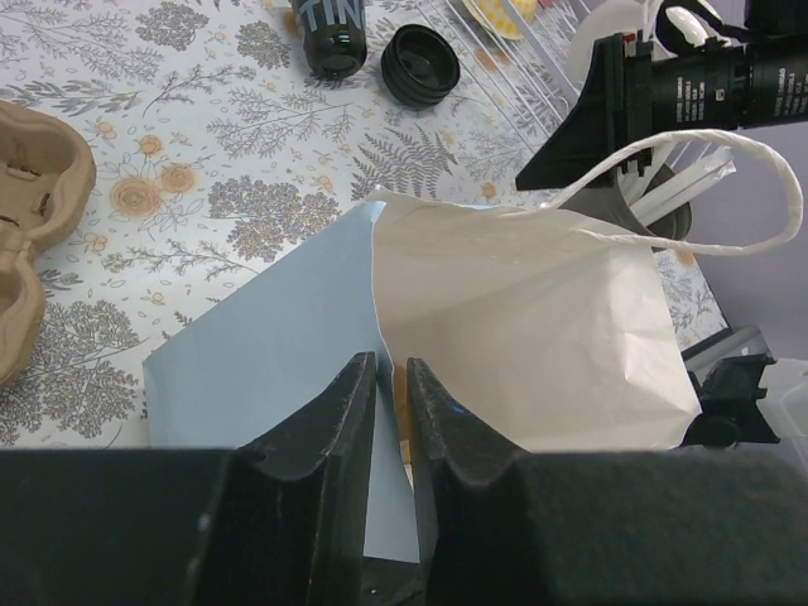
> Suppose a half-photo thumbnail must include the part of the bag located at 562,356. Which half, left or right, should it show?
right
> Were the bag located at 562,356 exchanged with an item placed at the very middle of the picture, in which direction, left or right, would the bag located at 562,356 be carried?
left
